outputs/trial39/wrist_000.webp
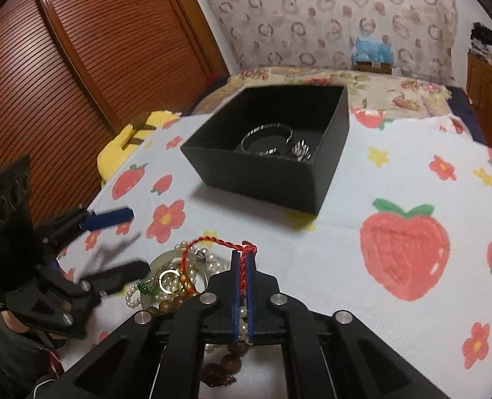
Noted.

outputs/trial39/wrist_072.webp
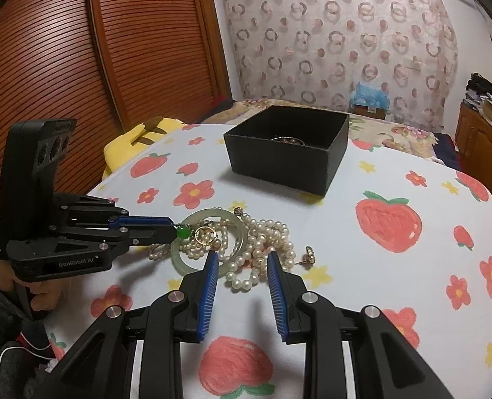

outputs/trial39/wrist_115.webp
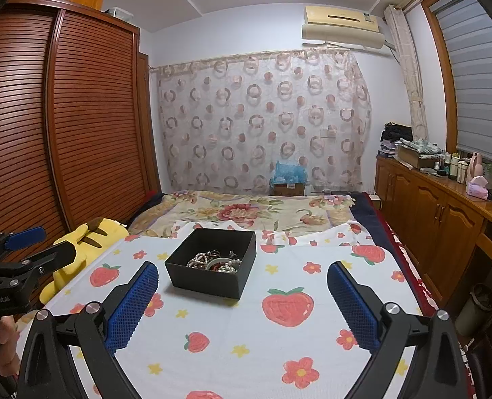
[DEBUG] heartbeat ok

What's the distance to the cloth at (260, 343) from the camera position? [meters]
0.225 m
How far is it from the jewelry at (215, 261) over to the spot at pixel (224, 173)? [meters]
1.982 m
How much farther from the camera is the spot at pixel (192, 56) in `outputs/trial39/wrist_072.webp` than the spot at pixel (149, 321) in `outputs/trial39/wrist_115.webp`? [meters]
0.755 m
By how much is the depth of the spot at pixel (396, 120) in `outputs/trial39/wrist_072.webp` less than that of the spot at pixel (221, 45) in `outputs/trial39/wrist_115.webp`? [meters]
0.311 m
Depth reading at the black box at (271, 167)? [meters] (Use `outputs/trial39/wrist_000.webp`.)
0.142 m
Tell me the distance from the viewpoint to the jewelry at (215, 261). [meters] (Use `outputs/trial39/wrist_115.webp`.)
0.360 m
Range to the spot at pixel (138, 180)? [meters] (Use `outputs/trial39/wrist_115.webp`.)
1.294 m
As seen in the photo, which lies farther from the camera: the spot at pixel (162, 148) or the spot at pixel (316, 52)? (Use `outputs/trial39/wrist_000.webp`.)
The spot at pixel (316, 52)
